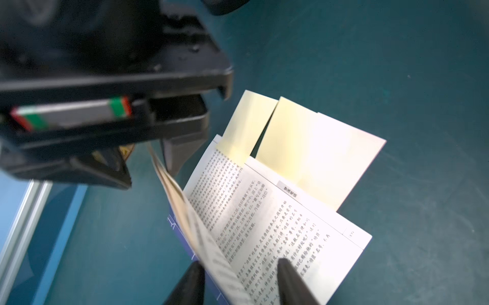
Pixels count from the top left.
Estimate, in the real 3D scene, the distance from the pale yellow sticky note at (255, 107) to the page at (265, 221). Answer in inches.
4.7 inches
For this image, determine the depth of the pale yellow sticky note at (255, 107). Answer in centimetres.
20.2 centimetres
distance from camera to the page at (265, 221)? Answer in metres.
0.164 metres
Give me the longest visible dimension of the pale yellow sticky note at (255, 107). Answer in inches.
3.1 inches
